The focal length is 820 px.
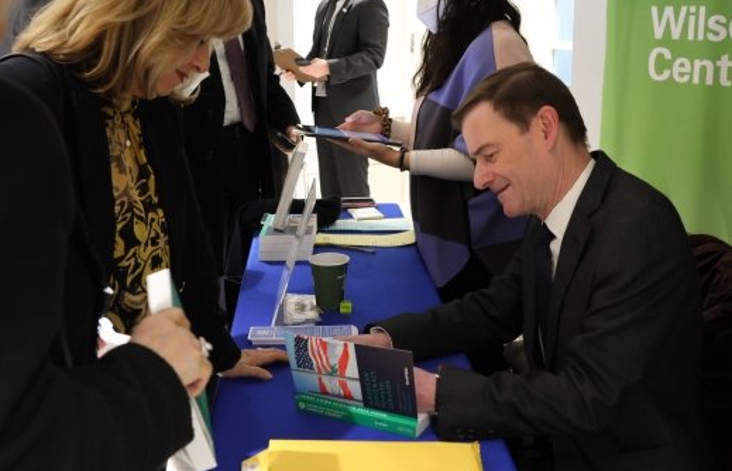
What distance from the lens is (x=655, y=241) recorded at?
1.39 m

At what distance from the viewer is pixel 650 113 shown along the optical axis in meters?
2.57

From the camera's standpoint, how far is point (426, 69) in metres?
2.60

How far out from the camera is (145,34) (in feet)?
4.36

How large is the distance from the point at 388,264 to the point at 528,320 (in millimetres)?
801

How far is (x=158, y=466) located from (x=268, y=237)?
1693 millimetres

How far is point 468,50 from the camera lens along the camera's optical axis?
7.81ft

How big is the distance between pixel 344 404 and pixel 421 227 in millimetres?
1178

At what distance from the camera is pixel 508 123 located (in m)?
1.55

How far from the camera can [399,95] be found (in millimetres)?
8223

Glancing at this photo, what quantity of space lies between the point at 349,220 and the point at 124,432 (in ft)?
7.39

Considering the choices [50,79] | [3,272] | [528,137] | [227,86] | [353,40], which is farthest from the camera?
[353,40]

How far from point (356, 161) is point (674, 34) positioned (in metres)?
3.04

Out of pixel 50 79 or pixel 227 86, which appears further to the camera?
pixel 227 86

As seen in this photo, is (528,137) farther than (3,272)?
Yes

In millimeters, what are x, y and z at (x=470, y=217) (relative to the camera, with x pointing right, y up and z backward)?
(301, 51, -2386)

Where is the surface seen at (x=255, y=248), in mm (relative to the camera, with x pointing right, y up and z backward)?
(-338, -41, -2506)

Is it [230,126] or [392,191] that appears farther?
[392,191]

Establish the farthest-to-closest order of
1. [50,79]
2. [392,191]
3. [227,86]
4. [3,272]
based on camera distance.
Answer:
1. [392,191]
2. [227,86]
3. [50,79]
4. [3,272]

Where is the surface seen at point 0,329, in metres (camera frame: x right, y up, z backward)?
(-0.26, -0.07, -0.57)

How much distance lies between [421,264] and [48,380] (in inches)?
71.7

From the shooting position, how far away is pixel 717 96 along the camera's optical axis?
7.41ft

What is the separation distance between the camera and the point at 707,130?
2.30 m
